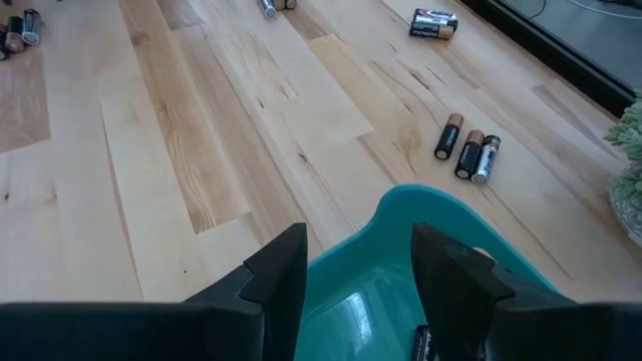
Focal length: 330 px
**Question:** Relative to the dark battery near (464, 170), is a rightward gripper move in the camera view a move away from or toward it?
**Answer:** Toward.

**Question:** A puck slides from the dark battery near (464, 170) horizontally toward the left border of the image. Will it go over the image's central vertical line?
**Answer:** Yes.

